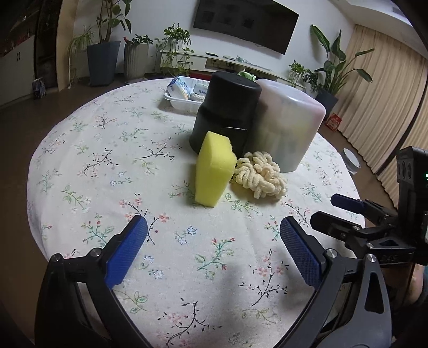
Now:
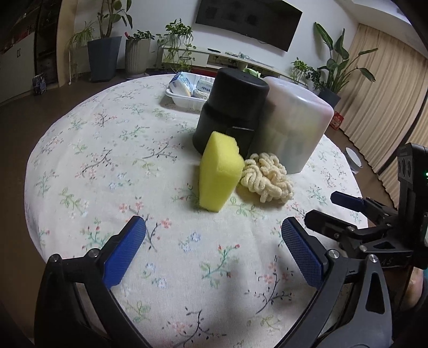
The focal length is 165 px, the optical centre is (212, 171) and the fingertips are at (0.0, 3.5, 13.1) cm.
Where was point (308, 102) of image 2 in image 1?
[299, 102]
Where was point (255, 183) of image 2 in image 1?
[248, 180]
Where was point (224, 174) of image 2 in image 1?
[218, 170]
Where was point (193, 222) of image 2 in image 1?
[189, 217]
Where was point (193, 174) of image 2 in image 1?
[190, 173]
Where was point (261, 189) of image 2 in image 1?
[254, 186]
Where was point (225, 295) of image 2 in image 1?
[220, 287]
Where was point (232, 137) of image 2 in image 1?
[226, 136]
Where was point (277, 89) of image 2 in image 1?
[269, 90]
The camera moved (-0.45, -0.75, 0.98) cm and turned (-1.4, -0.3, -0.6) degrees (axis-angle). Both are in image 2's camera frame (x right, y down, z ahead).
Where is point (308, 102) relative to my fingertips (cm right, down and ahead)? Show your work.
Match in image 1: (299, 102)
Lens distortion: too large to triangulate
Depth by eye ≈ 16.3 cm
Right of the camera ≈ 11.6 cm
Down from the camera ≈ -8.3 cm
From the fingertips = (right, down, depth) - fingertips = (11.6, -8.3, 16.3) - (0.0, 3.5, 13.1) = (11.6, -11.8, 3.2) cm
Between the fingers? no
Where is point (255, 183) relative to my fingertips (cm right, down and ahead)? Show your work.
Match in image 1: (248, 180)
Lens distortion: small
Corrected for the turn = (248, 180) rotated by (1.4, 0.3, 0.6) degrees = (249, 176)
Disparity in y = 176 - 183 = -7 px, too small to triangulate
Depth by eye ≈ 18.0 cm
Right of the camera = (x - centre x) · depth / focal length = (255 - 212) · 18.0 / 165 = 4.7 cm
Down from the camera = (y - centre y) · depth / focal length = (183 - 171) · 18.0 / 165 = 1.3 cm
From the fingertips = (right, down, depth) - fingertips = (4.7, 1.3, 18.0) - (0.0, 3.5, 13.1) = (4.7, -2.2, 4.9) cm
Between the fingers? no
